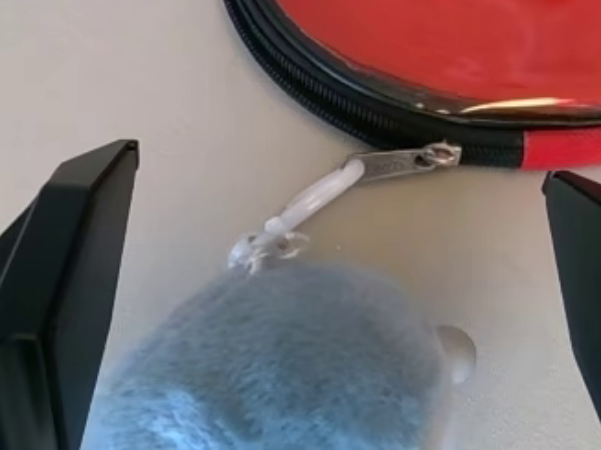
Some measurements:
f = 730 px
1. Let me know whether the fuzzy grey pouch at pixel (272, 408) is farther from the camera than 6 centimeters.
Yes.
2. Measure how far the spot at (245, 428) and the spot at (294, 76) are from each other. Measure in centimeters. Round it.
About 11 centimeters.
3. Could you estimate how far the spot at (385, 410) is from the camera? Measure in centimeters. Round it.
About 14 centimeters.
4. What's the camera's distance to the spot at (153, 449)? Measure in centimeters. Round it.
About 14 centimeters.
5. Judge whether the spot at (294, 76) lies more than 12 centimeters away from the camera.
Yes.
